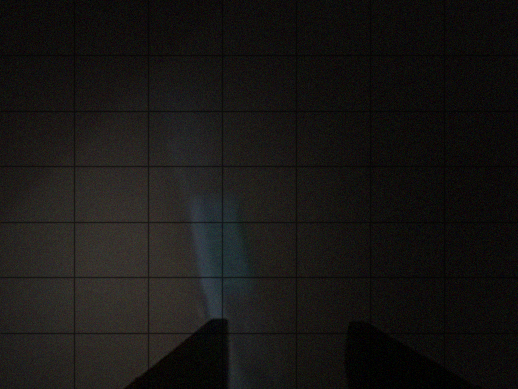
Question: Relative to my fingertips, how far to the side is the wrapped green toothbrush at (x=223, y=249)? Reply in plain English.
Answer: For the wrapped green toothbrush at (x=223, y=249): 1.6 cm left.

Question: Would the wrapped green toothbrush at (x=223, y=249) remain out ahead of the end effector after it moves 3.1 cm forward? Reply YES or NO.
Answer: YES.

